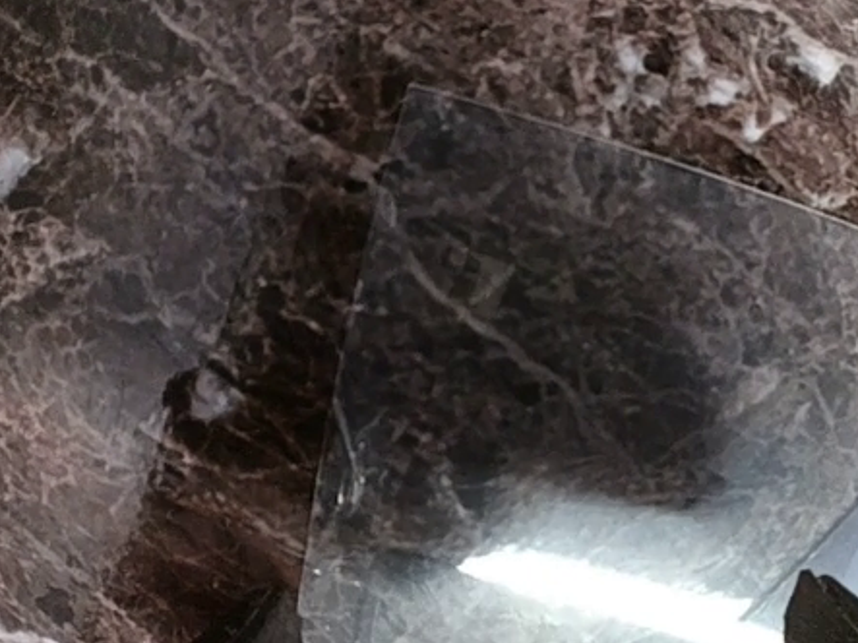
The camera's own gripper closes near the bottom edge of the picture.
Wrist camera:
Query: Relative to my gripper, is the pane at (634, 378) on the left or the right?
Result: I'd say right.
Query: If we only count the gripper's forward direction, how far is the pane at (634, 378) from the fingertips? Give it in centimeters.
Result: Approx. 2.1 centimeters.
